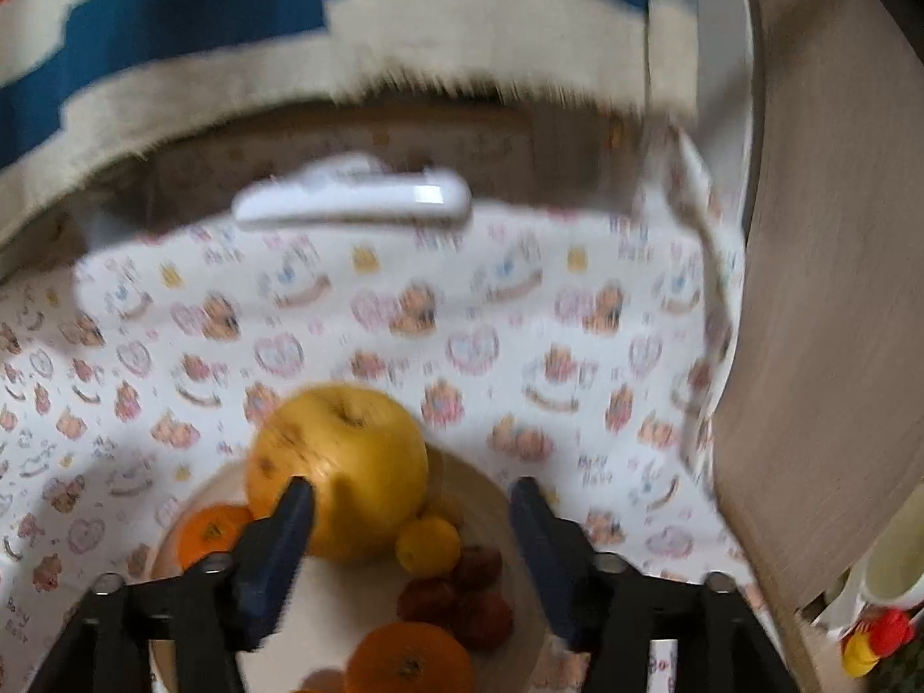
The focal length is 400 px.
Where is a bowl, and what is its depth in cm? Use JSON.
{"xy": [335, 606], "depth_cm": 17.1}
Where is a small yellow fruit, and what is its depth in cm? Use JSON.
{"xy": [430, 542], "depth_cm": 16.1}
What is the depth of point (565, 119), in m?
0.20
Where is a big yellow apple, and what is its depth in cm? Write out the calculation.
Pixel: (349, 439)
Opposite edges: (267, 418), (411, 517)
Span in the image = √((411 − 267)² + (517 − 418)²) = 175 px
Actual span ≈ 7.7 cm
Depth = focal length × actual span ÷ span in the image = 400 × 7.7 ÷ 175 = 17.6 cm
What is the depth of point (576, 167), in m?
0.22
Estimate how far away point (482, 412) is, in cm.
28.0
